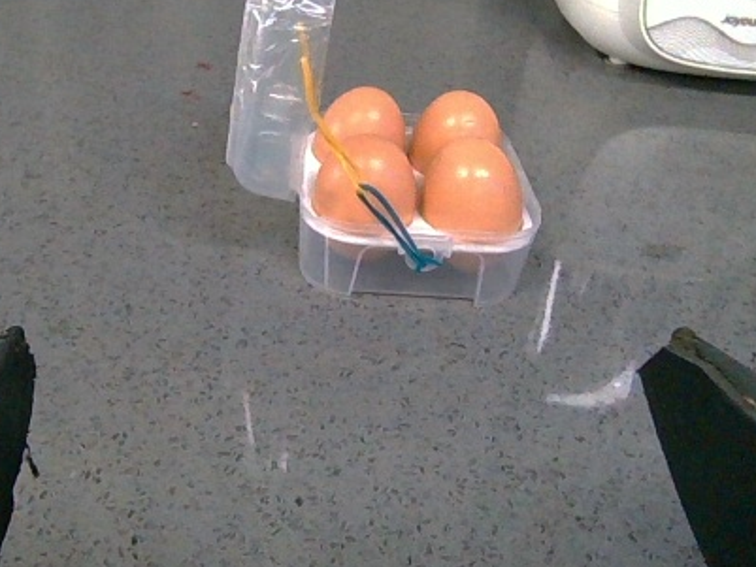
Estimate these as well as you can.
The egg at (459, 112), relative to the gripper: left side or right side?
right
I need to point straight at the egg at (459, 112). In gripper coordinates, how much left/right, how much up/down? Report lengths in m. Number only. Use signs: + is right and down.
[0.08, 0.07]
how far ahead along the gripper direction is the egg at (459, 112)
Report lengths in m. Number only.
0.23
